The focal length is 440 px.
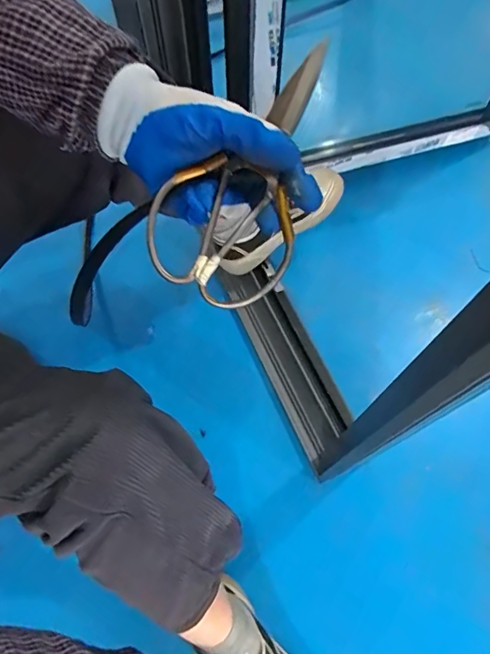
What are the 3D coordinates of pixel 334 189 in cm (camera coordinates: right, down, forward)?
(15.4, -23.7, 75.9)

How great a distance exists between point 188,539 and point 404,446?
0.393 m

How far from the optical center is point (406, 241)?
3.032 ft

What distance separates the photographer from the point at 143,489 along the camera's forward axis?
12.96 inches

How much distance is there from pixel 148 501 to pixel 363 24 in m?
1.466

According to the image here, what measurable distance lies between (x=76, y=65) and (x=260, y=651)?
1.994 feet

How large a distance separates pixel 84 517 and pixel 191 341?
0.502 metres

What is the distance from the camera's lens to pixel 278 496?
27.16 inches

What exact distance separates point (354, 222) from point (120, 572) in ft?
2.571

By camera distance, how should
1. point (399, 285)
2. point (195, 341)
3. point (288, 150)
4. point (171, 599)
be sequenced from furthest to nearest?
point (399, 285)
point (195, 341)
point (171, 599)
point (288, 150)

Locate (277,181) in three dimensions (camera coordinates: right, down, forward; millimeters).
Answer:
(23, -103, 312)

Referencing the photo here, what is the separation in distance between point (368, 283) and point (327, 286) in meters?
0.084

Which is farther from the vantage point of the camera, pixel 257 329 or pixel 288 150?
pixel 257 329

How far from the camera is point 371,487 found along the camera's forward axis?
665 mm

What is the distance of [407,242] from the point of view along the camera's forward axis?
3.029ft

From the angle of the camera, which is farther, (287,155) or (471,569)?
(471,569)

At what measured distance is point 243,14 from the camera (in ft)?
1.858

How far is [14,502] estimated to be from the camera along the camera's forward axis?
0.308 m

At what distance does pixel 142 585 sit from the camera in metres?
0.383

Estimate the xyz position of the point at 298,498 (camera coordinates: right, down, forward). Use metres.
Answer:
(0.083, 0.265, 0.683)

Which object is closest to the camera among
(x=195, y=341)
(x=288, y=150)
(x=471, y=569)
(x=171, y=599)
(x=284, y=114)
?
(x=288, y=150)

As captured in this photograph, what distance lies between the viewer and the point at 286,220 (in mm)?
316

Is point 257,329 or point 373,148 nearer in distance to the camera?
point 257,329
